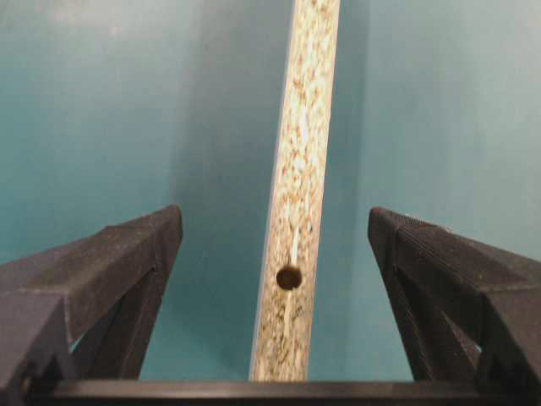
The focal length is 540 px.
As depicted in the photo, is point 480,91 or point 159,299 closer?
point 159,299

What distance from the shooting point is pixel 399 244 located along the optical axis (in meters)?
0.137

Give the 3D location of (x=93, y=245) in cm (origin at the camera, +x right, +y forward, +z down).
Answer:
(-3.7, 11.9, 1.0)

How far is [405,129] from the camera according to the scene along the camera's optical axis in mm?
229

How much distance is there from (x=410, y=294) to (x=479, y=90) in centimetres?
13.4

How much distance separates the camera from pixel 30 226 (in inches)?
8.26

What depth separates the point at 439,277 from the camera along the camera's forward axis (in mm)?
114

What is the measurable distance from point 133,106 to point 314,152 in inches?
3.52

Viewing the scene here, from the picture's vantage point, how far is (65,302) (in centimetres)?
9.0

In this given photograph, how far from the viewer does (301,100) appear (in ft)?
0.595

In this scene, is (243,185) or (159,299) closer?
(159,299)

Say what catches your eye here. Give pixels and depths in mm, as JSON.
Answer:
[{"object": "board", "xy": [308, 127], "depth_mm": 179}]

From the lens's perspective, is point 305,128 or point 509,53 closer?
point 305,128

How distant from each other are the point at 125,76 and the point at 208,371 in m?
0.126

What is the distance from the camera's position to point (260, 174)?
220 mm

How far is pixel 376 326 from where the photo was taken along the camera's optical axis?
0.206 metres

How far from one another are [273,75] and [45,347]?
0.557ft

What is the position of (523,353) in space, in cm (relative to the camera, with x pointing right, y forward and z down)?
(4.0, 8.2, 2.3)
